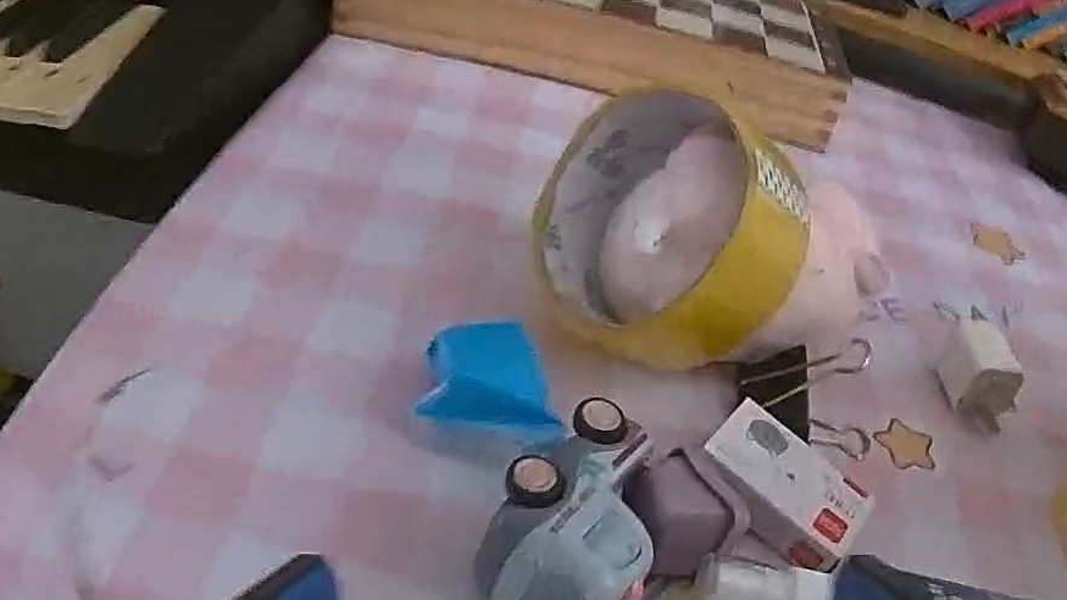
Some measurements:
Question: Which direction word would guide someone correctly about where the white charger located at (979,377) is relative to the blue paper boat located at (482,385), left or right?
A. right B. left
Answer: A

Question: If the robot collected items in top-down order as shown in the photo, which of the blue paper boat located at (482,385) or the yellow tape roll located at (674,225) would be collected earlier?
A. the blue paper boat B. the yellow tape roll
Answer: B

Question: If the photo is trimmed a little at a time from the top, which of the yellow tape roll located at (674,225) or the grey toy car located at (571,532) gets cut off first?
A. the grey toy car B. the yellow tape roll
Answer: B

Question: Plotting raw top-origin pixel (x, y) centers on a standard y-up chart, which point sits nearer the chart's top, the blue paper boat located at (482,385) or the spray bottle located at (766,596)?
A. the blue paper boat B. the spray bottle
Answer: B

Question: After a quarter turn clockwise, is the blue paper boat located at (482,385) below or above the spray bottle located at (766,596)?
A. below B. above
Answer: B

